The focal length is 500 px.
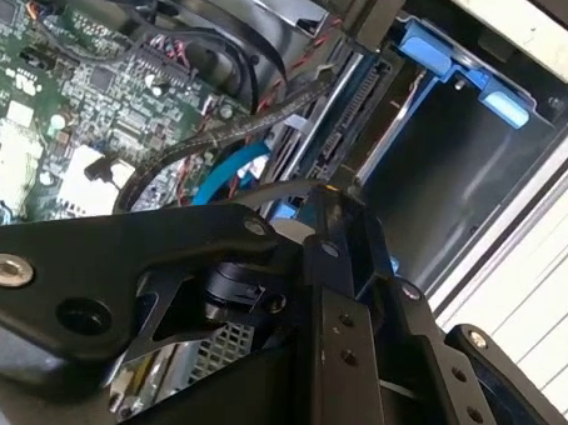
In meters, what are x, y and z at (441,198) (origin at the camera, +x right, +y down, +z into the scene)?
(0.071, -0.007, 0.220)

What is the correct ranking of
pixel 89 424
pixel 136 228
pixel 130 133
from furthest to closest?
1. pixel 130 133
2. pixel 136 228
3. pixel 89 424

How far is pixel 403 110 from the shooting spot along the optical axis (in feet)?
0.569

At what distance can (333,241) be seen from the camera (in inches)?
4.98

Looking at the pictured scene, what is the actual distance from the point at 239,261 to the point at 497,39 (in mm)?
105

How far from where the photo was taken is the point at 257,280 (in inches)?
4.24

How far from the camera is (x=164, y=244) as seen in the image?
0.093m

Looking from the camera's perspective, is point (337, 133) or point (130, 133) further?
point (130, 133)

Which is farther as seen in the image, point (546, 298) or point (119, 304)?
point (546, 298)

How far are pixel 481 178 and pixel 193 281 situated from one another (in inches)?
5.38

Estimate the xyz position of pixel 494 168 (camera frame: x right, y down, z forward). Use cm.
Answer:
(8.2, -1.7, 18.9)

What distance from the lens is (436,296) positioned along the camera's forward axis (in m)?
0.183

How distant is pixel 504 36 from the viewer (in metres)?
0.140

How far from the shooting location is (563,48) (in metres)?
0.139

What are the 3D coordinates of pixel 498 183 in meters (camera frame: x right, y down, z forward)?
(0.081, -0.011, 0.182)

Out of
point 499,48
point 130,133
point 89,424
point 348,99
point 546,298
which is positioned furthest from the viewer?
point 546,298

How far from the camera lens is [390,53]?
0.530ft

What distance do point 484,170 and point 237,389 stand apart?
15.5 cm

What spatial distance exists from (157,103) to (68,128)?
0.060 m

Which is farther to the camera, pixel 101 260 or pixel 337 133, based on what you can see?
pixel 337 133

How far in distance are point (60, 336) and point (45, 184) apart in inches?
11.82

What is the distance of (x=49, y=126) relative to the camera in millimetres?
321

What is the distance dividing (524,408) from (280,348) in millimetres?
52
